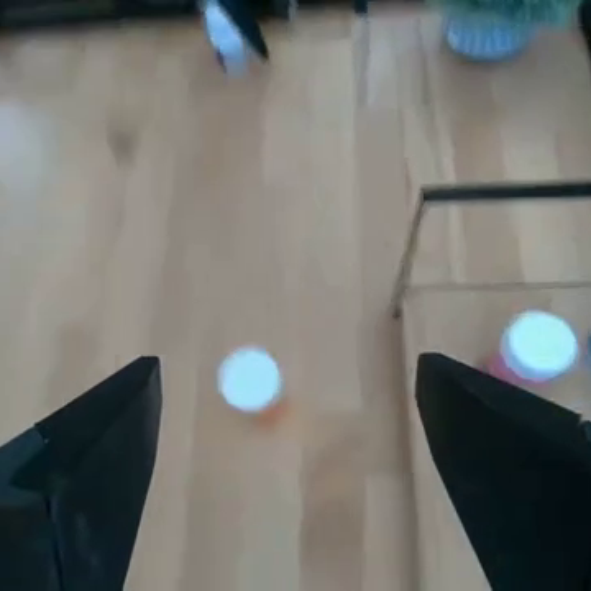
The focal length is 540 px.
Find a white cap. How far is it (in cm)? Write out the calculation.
Location: (539, 343)
Edges: (539, 312), (539, 380)
Size in the image = 380 − 312 = 68 px
Real size ≈ 4.1 cm
Distance = focal length × real size ÷ size in the image = 540 × 4.1 ÷ 68 = 32.6 cm
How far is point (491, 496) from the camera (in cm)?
8.2
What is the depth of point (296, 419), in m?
0.44
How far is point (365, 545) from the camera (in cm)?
39.6
